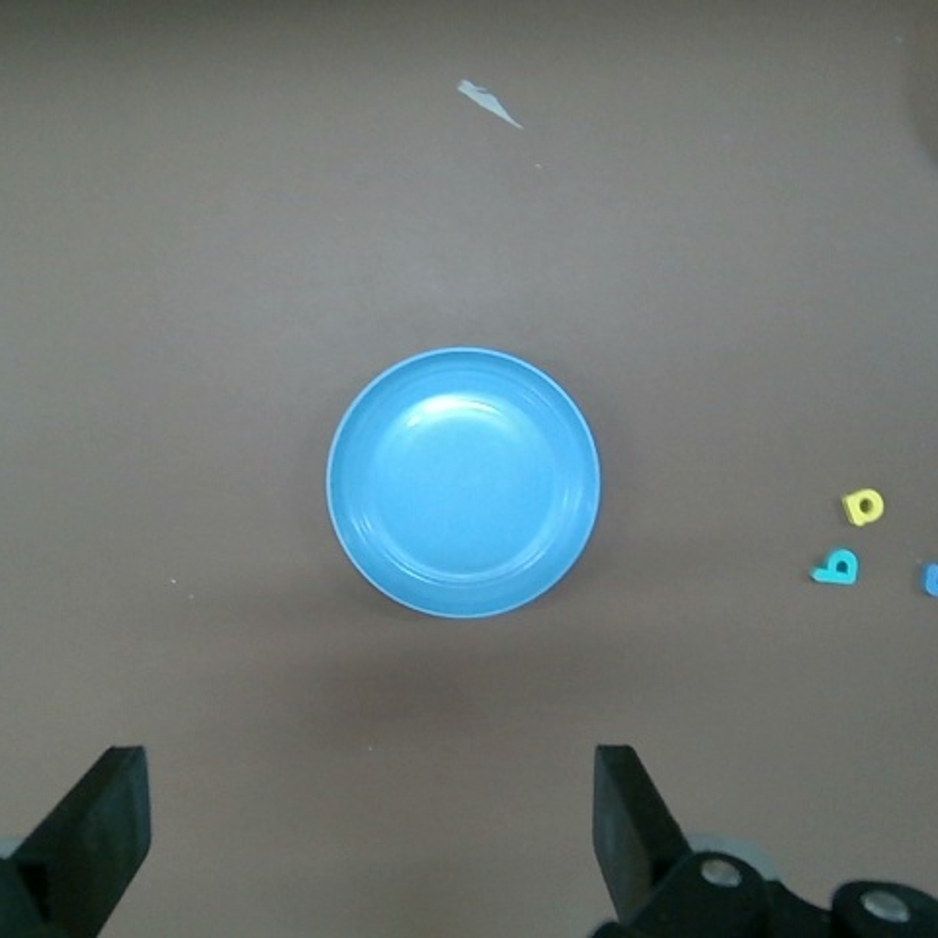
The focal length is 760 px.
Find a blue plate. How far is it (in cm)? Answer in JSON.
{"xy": [464, 469], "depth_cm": 56.7}
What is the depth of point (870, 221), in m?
0.546
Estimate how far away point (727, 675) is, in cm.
58.0
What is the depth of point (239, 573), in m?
0.585
